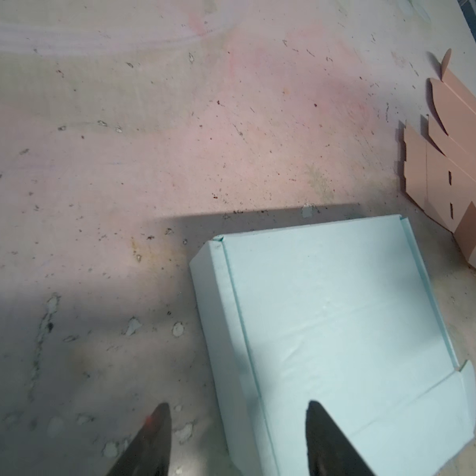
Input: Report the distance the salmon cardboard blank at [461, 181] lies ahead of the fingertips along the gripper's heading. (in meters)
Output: The salmon cardboard blank at [461, 181]: 0.277 meters.
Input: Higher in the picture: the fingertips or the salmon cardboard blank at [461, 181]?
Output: In the picture, the salmon cardboard blank at [461, 181] appears higher than the fingertips.
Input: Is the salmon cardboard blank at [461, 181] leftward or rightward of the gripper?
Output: Right for the salmon cardboard blank at [461, 181].
